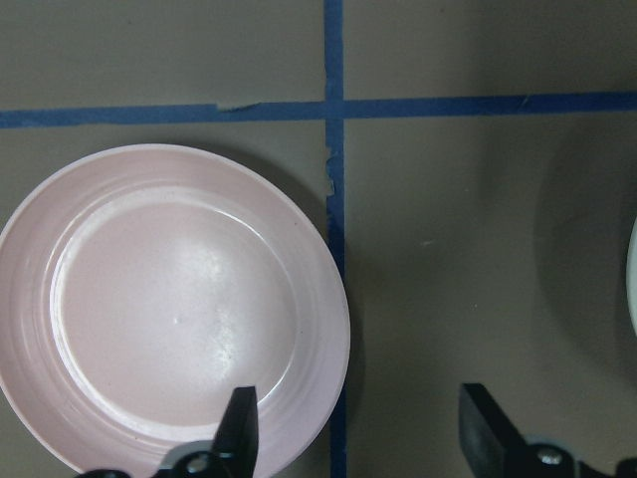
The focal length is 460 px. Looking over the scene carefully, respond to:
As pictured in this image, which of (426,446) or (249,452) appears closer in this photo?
(249,452)

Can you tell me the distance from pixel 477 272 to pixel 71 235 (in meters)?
0.233

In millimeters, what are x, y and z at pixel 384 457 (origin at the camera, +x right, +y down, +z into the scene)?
(39, 133, 284)

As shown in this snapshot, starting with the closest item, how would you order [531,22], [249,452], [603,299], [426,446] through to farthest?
[249,452], [531,22], [603,299], [426,446]

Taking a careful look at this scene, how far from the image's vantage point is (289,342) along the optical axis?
0.900 ft

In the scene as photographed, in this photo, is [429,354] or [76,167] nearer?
[76,167]

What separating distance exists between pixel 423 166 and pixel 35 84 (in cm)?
22.2

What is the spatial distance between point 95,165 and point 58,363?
12.9cm

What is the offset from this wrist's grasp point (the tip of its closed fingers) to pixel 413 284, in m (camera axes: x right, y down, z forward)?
(0.041, -0.033, 0.105)

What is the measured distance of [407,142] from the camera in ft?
0.827

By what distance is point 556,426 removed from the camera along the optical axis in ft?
0.898

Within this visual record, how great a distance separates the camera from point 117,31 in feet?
0.823

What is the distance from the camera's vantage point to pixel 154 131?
25.9 cm

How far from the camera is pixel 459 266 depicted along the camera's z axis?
0.262 m

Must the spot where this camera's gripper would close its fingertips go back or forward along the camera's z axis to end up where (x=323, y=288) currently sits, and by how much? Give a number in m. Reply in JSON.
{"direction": "forward", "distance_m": 0.099}

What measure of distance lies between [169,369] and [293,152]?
150 mm

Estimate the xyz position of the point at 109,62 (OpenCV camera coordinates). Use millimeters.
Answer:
(-116, -98, 254)

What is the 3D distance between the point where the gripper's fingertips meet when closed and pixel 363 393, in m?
0.123

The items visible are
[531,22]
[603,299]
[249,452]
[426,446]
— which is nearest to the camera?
[249,452]

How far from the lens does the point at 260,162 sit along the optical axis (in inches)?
10.19

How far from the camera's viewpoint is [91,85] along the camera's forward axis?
0.257 m

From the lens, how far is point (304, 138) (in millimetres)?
255

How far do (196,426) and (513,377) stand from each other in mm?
193

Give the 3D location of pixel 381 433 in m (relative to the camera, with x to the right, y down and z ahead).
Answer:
(0.037, 0.117, 0.281)

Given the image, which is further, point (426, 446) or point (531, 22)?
point (426, 446)

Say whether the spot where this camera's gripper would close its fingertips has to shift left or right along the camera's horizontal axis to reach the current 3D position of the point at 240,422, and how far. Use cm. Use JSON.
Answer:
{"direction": "left", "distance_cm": 3.5}

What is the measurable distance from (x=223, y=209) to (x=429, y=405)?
168 mm
